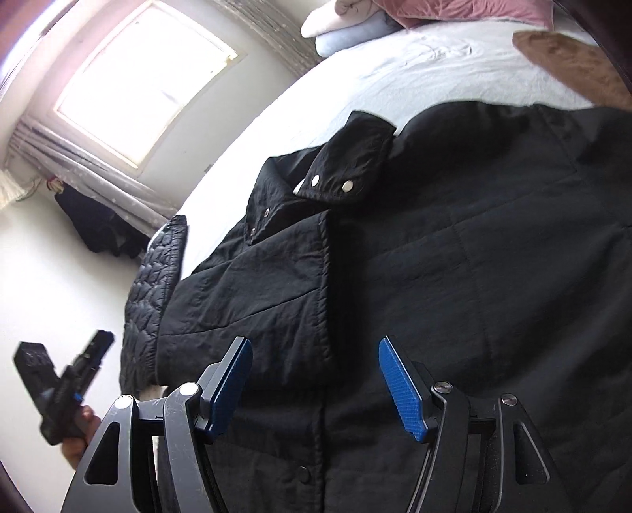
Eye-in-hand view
how far away is the point at (308,407) from the camera in this shot
Measure in millimetres. Just the number.
168
Depth ordering question: the point at (259,75) in front of the point at (168,428) relative to the camera?
No
Could you estimate how far the point at (141,135) is from the camera? Measure in millimetres. Just the number.
1498
Report the point-to-point distance between the point at (342,248) and the point at (141,135). Measure in millimetres. Just the number.
2373
Say which is more distant from the camera: the point at (281,411) or the point at (490,335).
point at (281,411)
